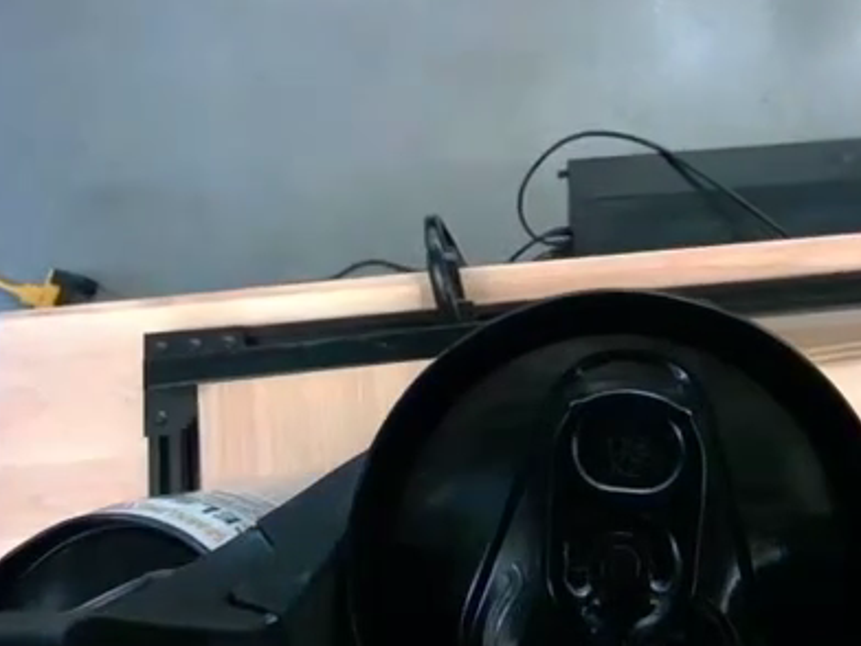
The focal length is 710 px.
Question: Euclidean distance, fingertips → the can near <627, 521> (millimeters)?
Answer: 38 mm

